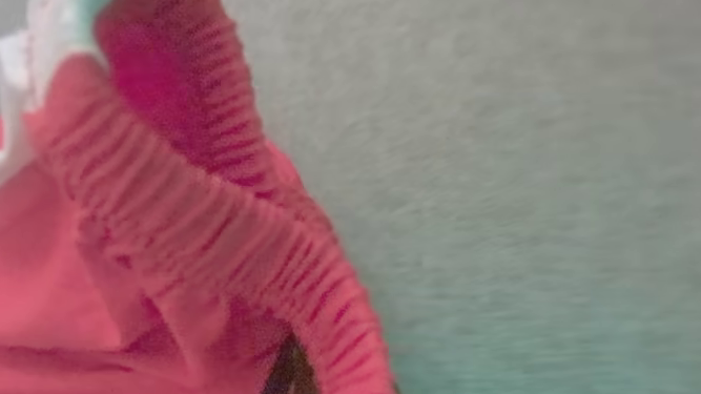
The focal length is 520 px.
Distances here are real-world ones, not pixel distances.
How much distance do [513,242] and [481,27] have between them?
0.074m

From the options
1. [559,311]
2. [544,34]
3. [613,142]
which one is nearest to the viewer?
[559,311]

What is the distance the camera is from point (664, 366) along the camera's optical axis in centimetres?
11.4

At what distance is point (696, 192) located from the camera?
0.441 feet

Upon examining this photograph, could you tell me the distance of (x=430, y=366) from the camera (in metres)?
0.122

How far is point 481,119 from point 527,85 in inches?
0.66

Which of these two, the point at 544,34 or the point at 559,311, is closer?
the point at 559,311

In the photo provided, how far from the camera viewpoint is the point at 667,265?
126mm

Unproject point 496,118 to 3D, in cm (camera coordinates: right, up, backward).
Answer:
(4.1, 2.1, -15.5)

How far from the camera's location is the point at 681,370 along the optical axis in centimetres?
11.3

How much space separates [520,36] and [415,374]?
0.108m

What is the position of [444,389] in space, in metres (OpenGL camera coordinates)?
(0.023, -0.045, -0.118)

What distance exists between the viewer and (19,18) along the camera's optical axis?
22.9 cm

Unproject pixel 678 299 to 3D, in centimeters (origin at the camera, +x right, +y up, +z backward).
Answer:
(7.6, -2.4, -12.1)

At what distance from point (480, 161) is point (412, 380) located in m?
0.063

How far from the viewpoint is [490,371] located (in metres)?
0.119

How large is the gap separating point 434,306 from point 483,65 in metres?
0.077

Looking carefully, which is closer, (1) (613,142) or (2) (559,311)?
(2) (559,311)

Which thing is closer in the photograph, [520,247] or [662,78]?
[520,247]

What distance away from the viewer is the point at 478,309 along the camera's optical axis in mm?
127

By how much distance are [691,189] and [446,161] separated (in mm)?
61

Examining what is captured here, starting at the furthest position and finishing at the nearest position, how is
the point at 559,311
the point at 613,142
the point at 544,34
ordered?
the point at 544,34 → the point at 613,142 → the point at 559,311

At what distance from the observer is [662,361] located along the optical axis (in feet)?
0.376
